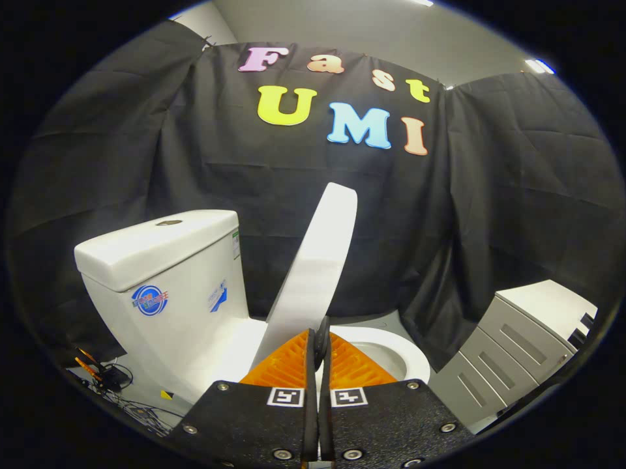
From the camera's point of view, which is nearer: the point at <240, 100> or the point at <438, 195>? Format: JSON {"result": "point at <240, 100>"}
How far from the camera would you say the point at <353, 284> is in inches? Format: JSON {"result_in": 44.0}
The point at <207, 157> is how far from the camera in inches? Format: JSON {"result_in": 35.6}
Estimate the camera's range to the point at <262, 388>. Use inches. Format: JSON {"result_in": 2.5}
Is the point at <424, 193> in excess of 30 inches from the lens? Format: JSON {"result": true}
Estimate depth: the point at <264, 207>. Use inches. Format: JSON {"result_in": 39.1}
If I drew a straight line from the point at <424, 193> to the point at <240, 100>, how long would it be in inches? Format: JSON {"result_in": 48.0}
